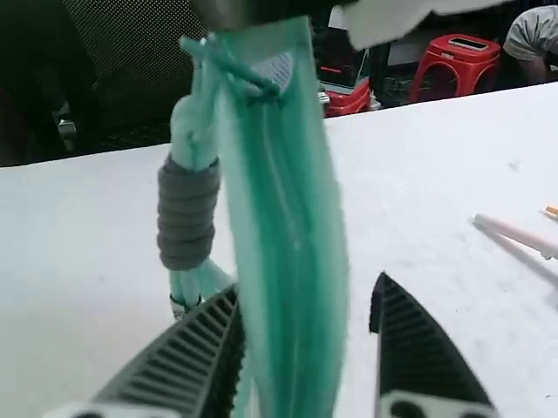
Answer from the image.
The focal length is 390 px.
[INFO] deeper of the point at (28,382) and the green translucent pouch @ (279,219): the point at (28,382)
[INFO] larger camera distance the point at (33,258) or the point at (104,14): the point at (104,14)
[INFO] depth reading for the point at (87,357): 260 millimetres
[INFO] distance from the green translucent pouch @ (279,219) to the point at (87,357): 223 millimetres
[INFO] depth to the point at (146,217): 368 millimetres
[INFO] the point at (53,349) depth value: 266 millimetres
